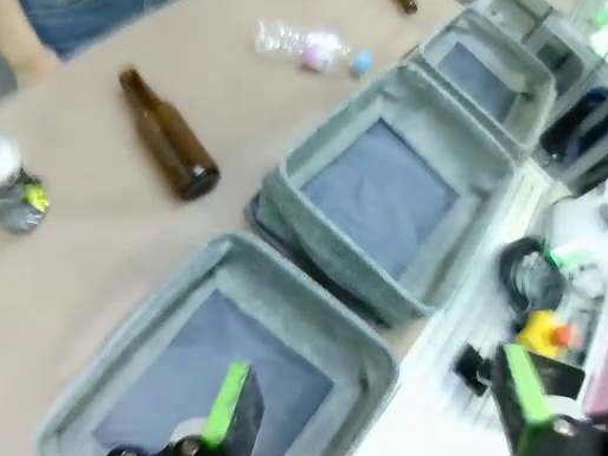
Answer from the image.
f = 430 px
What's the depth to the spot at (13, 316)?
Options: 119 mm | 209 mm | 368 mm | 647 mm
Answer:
368 mm
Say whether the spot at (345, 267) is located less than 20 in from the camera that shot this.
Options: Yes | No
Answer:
Yes
